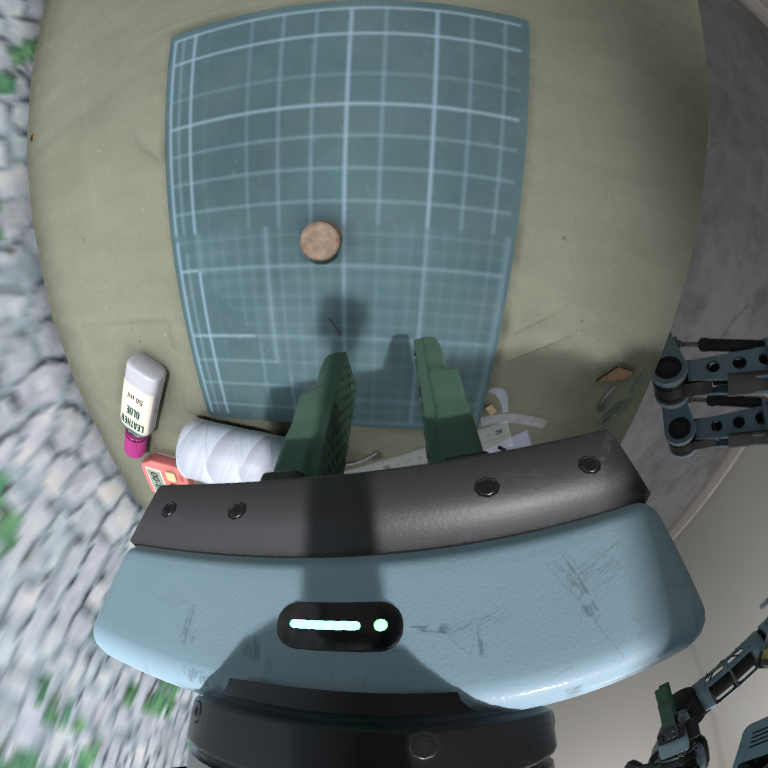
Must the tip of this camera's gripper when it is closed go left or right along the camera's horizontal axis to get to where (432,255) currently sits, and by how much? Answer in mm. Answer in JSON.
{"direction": "right", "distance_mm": 29}

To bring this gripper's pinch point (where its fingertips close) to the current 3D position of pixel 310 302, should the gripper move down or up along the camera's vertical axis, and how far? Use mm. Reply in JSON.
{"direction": "up", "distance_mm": 43}

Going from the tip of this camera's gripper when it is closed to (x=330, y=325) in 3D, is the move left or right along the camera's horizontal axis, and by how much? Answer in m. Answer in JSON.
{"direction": "left", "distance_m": 0.035}

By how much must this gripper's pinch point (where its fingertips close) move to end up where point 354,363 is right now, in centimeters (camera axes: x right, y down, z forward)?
(-2.0, -0.5, 8.1)

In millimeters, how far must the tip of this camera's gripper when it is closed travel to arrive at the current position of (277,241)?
108

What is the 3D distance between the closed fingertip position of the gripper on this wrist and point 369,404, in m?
0.103

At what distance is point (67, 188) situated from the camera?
0.155 meters

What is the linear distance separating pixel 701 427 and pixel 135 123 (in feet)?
3.682

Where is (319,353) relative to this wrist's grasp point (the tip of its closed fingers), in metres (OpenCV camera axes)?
(-0.044, -0.012, 0.078)

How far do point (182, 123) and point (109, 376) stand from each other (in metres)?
0.231

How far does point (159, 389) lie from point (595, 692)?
232.7cm

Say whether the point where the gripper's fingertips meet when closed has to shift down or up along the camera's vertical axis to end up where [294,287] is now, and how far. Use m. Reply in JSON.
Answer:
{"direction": "up", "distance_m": 0.052}

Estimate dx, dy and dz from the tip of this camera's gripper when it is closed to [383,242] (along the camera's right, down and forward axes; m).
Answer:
(0.000, -0.075, 0.037)

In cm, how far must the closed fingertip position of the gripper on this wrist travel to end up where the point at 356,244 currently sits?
8.5

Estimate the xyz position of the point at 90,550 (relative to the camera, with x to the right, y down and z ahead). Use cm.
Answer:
(-33.1, 18.8, 25.0)

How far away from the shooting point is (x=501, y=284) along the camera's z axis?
0.658 feet

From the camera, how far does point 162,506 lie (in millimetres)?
67

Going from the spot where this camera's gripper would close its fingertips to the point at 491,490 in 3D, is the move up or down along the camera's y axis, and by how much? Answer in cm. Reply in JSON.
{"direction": "down", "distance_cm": 2.8}

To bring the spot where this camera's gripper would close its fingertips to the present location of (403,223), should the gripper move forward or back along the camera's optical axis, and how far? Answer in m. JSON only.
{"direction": "forward", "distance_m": 0.031}

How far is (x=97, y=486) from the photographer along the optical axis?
28.0cm
